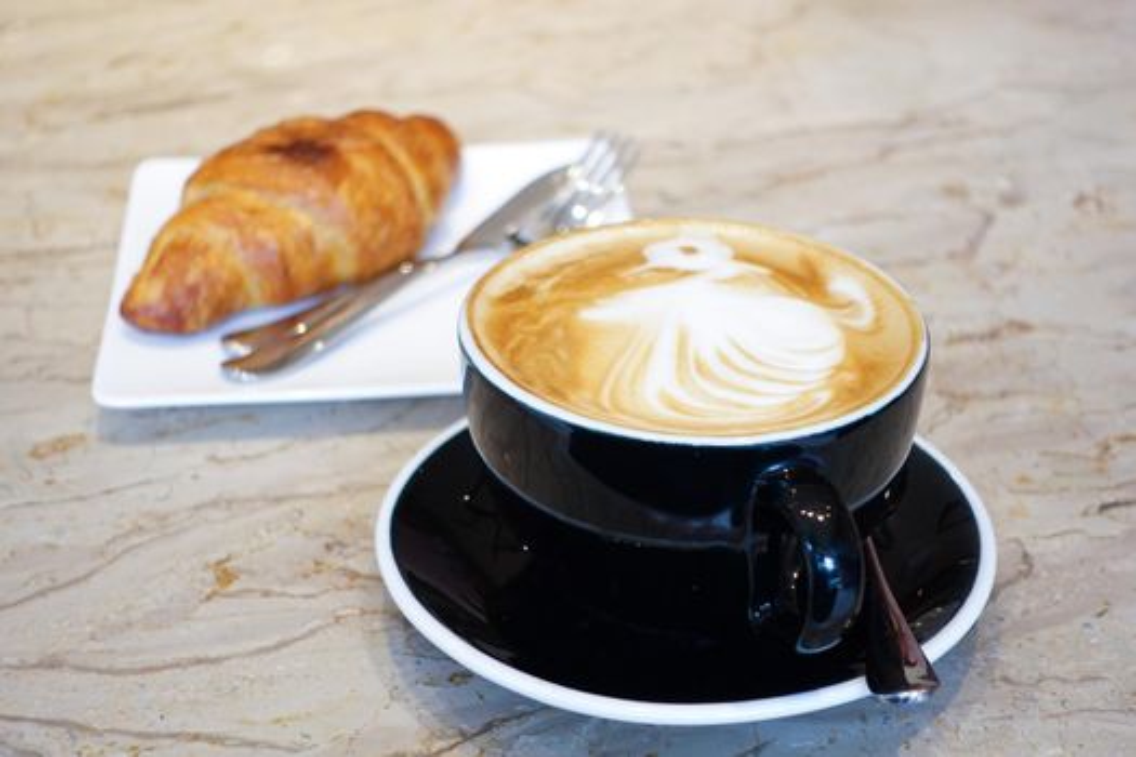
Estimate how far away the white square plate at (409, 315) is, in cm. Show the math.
Edges: (119, 238), (632, 215)
True size across the line of sight ≈ 15.8 cm
Size in pixels = √((632 − 119)² + (238 − 215)²) = 514 px
Focal length ≈ 2390 px
Depth = focal length × true size / size in pixels = 2390 × 15.8 / 514 = 73.5 cm
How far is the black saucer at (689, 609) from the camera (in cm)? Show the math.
Edges: (375, 563), (992, 586)
True size across the line of sight ≈ 14.9 cm
Size in pixels = √((992 − 375)² + (586 − 563)²) = 617 px
Depth = focal length × true size / size in pixels = 2390 × 14.9 / 617 = 57.7 cm
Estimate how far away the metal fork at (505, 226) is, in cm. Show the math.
Edges: (228, 375), (637, 155)
True size across the line of sight ≈ 15.1 cm
Size in pixels = √((637 − 228)² + (375 − 155)²) = 464 px
Depth = focal length × true size / size in pixels = 2390 × 15.1 / 464 = 77.8 cm
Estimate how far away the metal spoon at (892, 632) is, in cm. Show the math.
Edges: (864, 541), (934, 691)
True size across the line of sight ≈ 3.8 cm
Size in pixels = √((934 − 864)² + (691 − 541)²) = 166 px
Depth = focal length × true size / size in pixels = 2390 × 3.8 / 166 = 54.7 cm
